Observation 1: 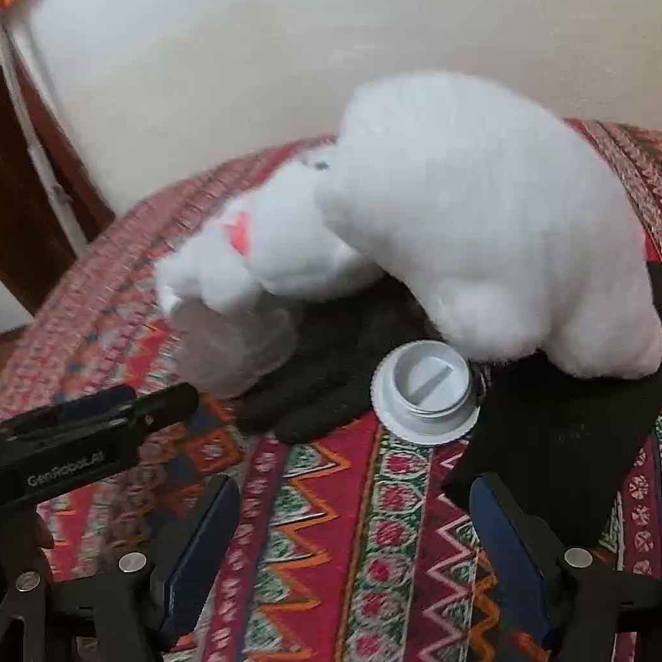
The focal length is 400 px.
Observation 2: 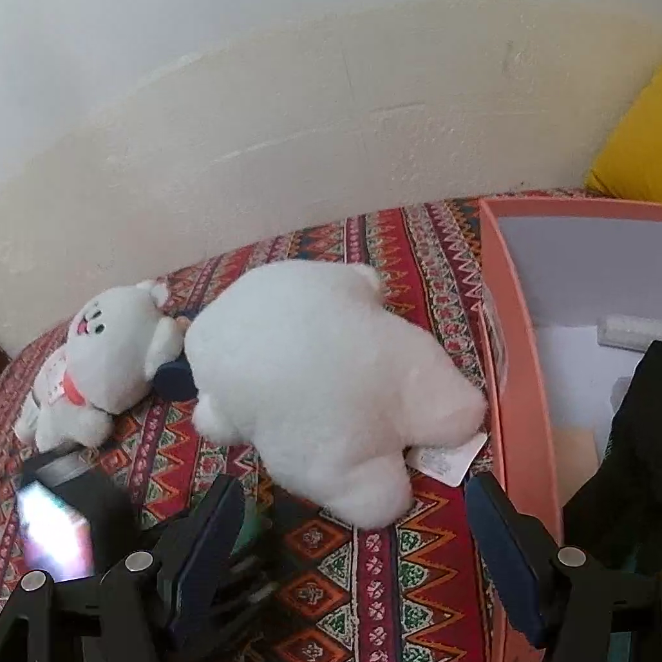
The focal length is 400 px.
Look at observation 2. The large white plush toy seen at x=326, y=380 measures 16.7 cm across.
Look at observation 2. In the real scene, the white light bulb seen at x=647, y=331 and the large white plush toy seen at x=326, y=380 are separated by 25.8 cm, point to point.
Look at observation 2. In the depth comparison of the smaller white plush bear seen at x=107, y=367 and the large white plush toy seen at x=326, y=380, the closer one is the large white plush toy.
